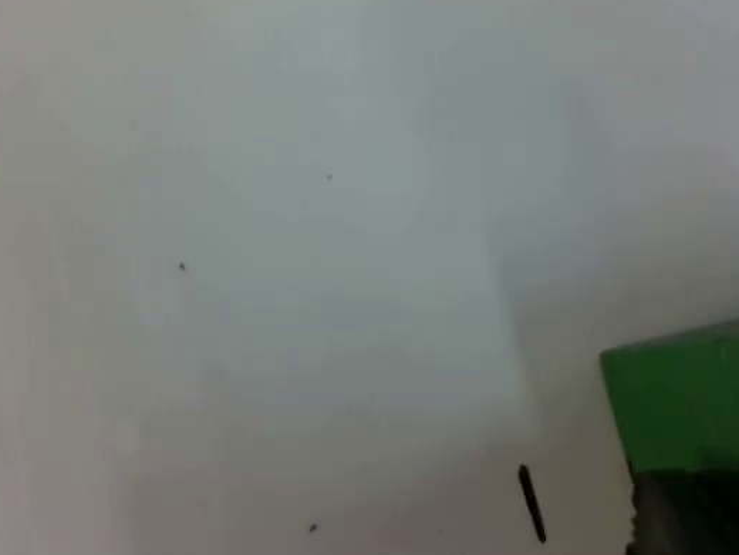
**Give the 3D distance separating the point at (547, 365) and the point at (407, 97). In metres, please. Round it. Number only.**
0.05

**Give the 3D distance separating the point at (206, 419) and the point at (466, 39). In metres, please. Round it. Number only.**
0.08

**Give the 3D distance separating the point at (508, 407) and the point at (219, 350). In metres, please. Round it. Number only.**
0.05

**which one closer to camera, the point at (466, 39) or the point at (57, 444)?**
point at (57, 444)

